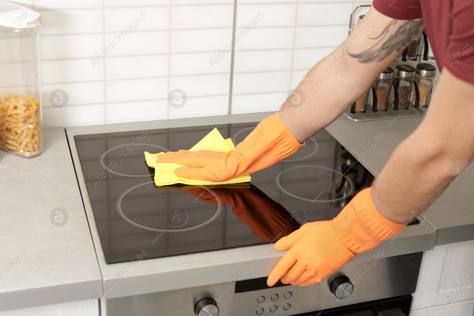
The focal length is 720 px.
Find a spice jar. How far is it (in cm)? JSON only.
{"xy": [403, 86], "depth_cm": 170.1}
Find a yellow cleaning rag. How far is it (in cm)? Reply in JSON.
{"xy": [203, 144], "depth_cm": 149.5}
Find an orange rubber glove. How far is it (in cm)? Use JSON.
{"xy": [240, 158], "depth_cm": 138.7}
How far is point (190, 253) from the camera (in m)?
1.198
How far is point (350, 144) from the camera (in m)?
1.574
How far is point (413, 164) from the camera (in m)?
1.107
